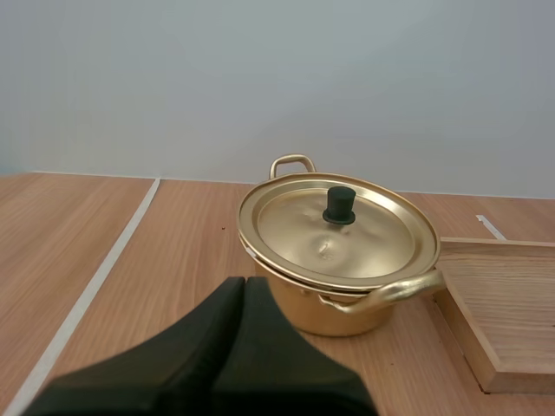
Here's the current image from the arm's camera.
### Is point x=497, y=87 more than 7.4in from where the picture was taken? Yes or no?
yes

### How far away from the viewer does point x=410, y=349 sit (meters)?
about 0.268m

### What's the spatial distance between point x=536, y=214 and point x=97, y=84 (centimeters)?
about 62.0cm

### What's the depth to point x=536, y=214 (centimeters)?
about 47.6cm

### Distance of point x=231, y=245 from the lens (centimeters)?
about 37.0cm

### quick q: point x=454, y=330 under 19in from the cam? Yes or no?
yes

